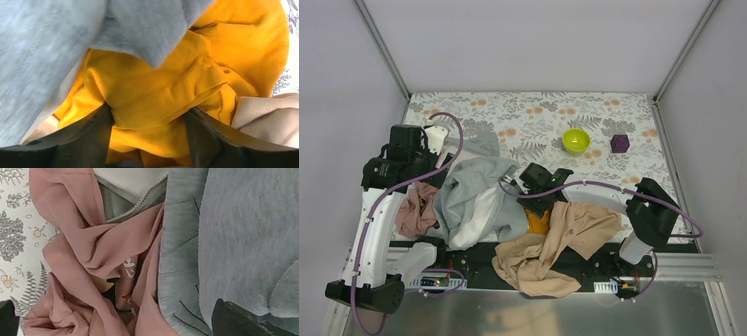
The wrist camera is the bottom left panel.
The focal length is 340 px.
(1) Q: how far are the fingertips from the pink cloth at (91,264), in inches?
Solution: 6.2
